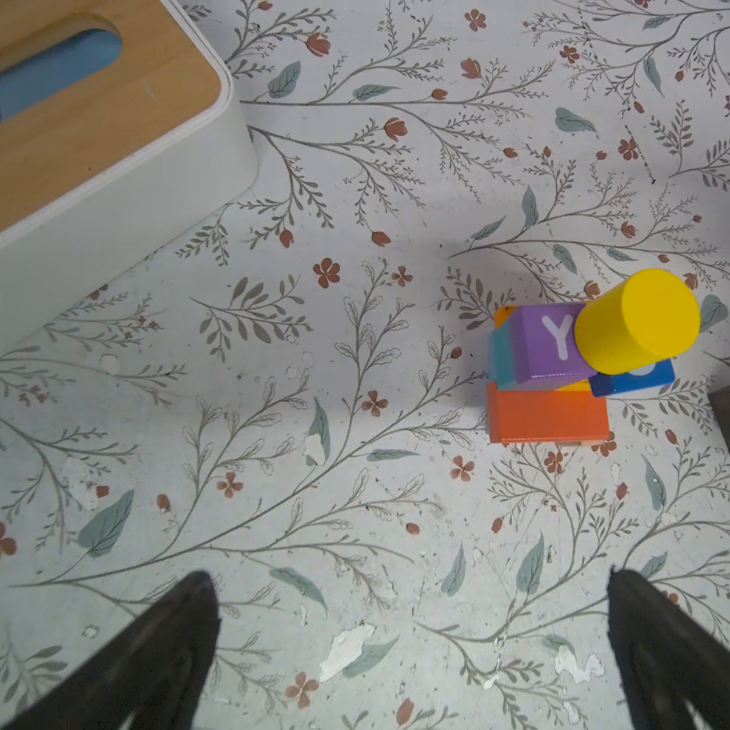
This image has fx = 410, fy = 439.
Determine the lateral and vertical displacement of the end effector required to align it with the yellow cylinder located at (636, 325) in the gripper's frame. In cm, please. 7.5 centimeters right, 3.6 centimeters up
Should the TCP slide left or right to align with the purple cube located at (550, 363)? Right
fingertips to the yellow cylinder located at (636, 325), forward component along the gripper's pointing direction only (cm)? Around 6.6 centimeters
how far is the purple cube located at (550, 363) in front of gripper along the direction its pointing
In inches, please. Around 3.3 inches
